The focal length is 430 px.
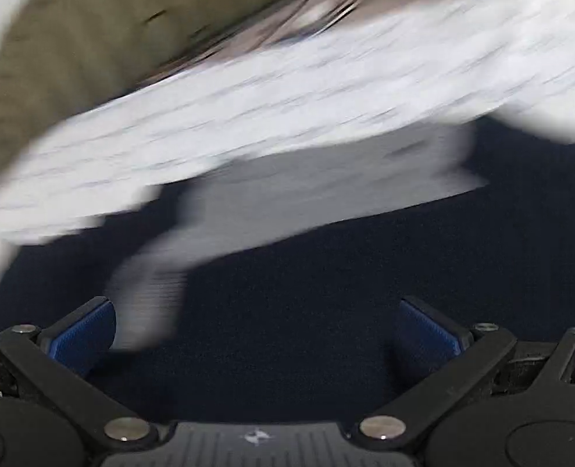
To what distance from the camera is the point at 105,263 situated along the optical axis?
1.031ft

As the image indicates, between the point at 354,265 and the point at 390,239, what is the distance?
0.074 ft

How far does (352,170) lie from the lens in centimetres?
27.4

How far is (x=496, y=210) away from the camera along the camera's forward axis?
0.198m

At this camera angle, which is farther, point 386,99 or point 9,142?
point 9,142

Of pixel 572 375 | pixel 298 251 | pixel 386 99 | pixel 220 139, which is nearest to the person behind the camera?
pixel 572 375

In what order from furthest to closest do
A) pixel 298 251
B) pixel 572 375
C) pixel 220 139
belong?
1. pixel 220 139
2. pixel 298 251
3. pixel 572 375

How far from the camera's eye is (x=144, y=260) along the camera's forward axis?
29.4 cm

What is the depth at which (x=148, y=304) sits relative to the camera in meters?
0.258

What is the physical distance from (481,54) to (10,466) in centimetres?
36.8

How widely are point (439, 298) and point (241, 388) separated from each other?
9.6cm

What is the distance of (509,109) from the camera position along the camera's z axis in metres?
0.248

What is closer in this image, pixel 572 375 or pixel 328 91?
pixel 572 375

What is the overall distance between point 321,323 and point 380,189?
0.091 m

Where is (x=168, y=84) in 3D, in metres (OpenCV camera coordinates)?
(-0.163, -0.206, 0.560)

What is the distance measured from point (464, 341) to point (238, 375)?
12.8 cm

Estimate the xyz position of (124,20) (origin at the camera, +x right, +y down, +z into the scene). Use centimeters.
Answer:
(-34.5, -45.2, 79.9)

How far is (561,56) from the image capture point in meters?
0.260

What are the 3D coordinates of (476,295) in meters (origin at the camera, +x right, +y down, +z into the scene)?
(0.082, 0.027, 0.174)

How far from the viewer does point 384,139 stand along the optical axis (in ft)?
0.931

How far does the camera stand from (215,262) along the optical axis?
26.3 centimetres

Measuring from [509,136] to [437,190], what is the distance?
0.197 feet

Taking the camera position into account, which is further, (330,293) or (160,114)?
(160,114)
